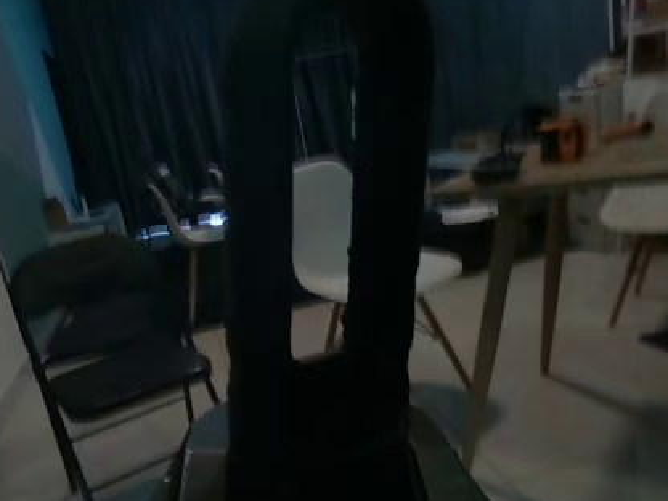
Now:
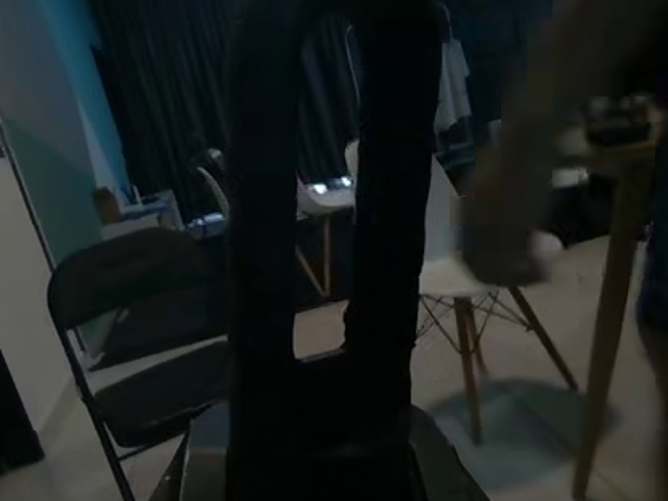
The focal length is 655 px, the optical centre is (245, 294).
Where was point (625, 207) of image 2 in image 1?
[502, 233]
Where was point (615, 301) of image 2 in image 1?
[494, 309]
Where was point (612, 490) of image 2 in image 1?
[491, 470]
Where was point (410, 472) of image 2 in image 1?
on the gripper
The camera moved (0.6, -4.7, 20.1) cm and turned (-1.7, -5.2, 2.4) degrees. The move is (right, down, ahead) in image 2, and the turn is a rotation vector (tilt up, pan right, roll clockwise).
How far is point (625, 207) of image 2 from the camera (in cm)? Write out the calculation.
Match in image 1: (502, 233)
Lens distortion: small
With the camera's turn undone = (502, 233) rotated by (1.7, 5.2, -2.4) degrees = (571, 198)
Disparity in x = 571 − 625 = -54 px
Pixels from centre = 571 − 245 = 326 px
Depth = (focal length × move right − pixels from centre × move ahead) / disparity = (655 × 0.6 − 326 × 20.1) / (-54) = (393 − 6552.6) / (-54) = -6159.6 / (-54) = 114.1 cm
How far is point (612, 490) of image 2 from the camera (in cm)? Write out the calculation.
Match in image 1: (491, 470)
Lens distortion: small
With the camera's turn undone = (491, 470) rotated by (1.7, 5.2, -2.4) degrees = (566, 444)
Disparity in x = 566 − 612 = -46 px
Pixels from centre = 566 − 245 = 321 px
Depth = (focal length × move right − pixels from centre × move ahead) / disparity = (655 × 0.6 − 321 × 20.1) / (-46) = (393 − 6452.1) / (-46) = -6059.1 / (-46) = 131.7 cm
